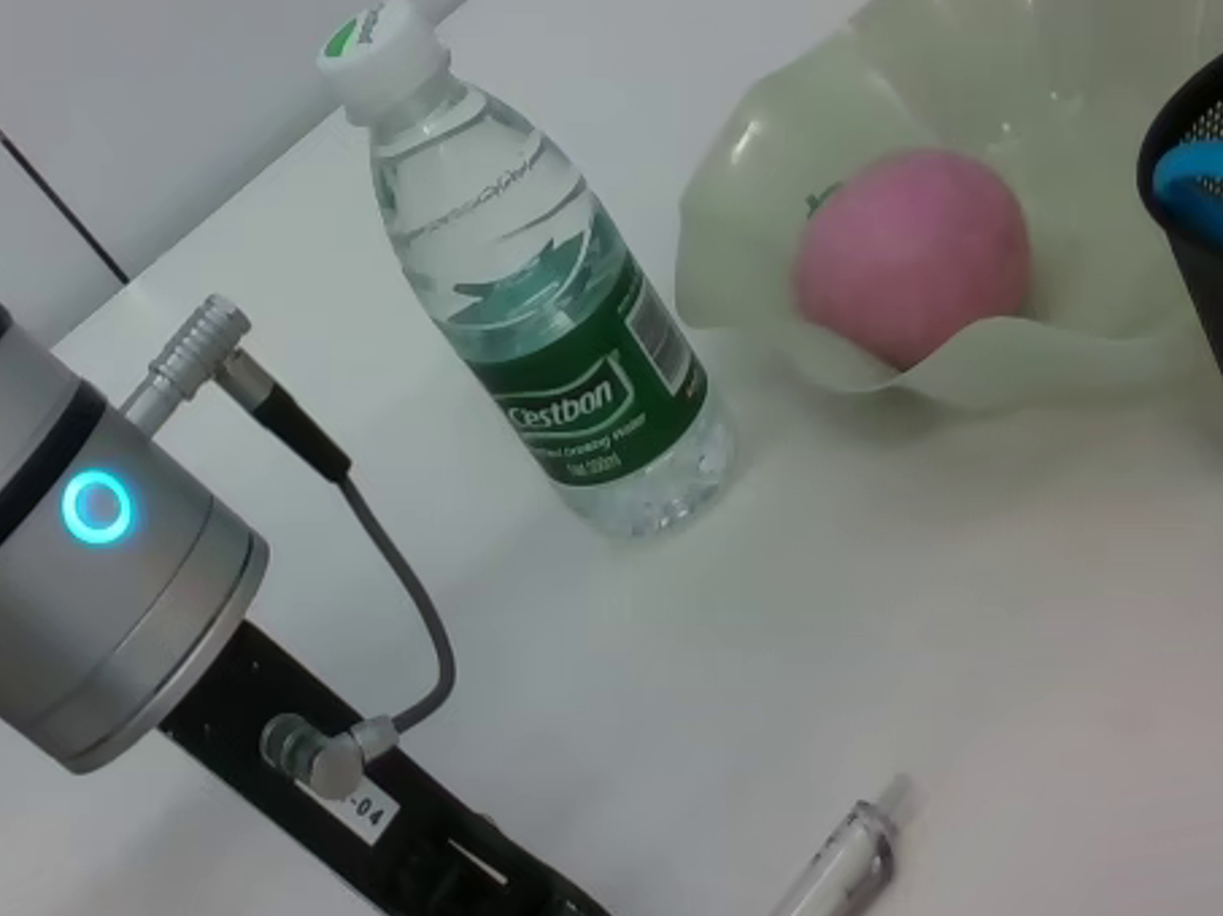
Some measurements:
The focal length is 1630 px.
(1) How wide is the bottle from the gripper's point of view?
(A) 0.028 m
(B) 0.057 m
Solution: B
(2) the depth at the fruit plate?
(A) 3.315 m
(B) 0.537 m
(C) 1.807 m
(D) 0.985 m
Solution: B
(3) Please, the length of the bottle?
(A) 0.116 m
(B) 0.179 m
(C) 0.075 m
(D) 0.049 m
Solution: B
